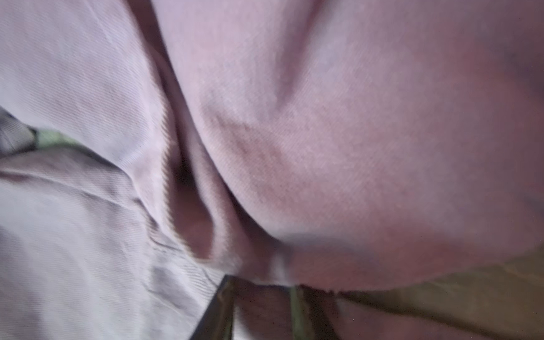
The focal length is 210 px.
Q1. What's the distance from my viewpoint to the surface at x=179, y=115? Measure in cm.
A1. 10.4 centimeters

Q2. The surface at x=280, y=162 to the surface at x=54, y=121, how far? Measure in cm.
A2. 12.8 centimeters

Q3. What is the depth value of the surface at x=218, y=114? Measure in cm.
A3. 8.9 centimeters

Q4. depth check: the surface at x=280, y=162 vs the surface at x=54, y=121, which is farther
A4. The surface at x=54, y=121

